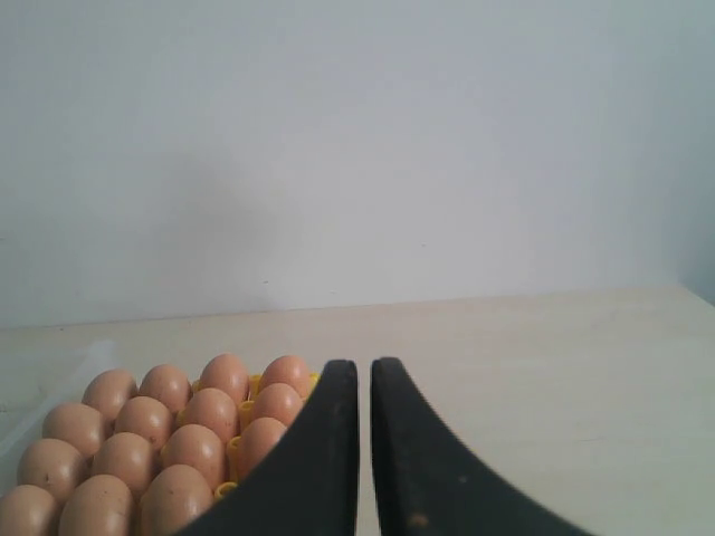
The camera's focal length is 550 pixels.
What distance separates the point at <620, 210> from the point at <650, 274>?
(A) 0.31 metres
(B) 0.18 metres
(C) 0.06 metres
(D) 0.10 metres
D
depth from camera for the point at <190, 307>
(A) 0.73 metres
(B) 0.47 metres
A
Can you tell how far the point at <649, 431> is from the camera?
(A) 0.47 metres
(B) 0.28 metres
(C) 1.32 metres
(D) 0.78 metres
A
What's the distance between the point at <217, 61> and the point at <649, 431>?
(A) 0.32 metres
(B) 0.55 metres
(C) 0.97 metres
B
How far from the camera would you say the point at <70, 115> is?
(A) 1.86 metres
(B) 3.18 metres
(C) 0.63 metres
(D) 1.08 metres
C
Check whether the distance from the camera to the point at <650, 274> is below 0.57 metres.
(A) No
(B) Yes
A
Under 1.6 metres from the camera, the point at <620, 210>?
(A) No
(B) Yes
B
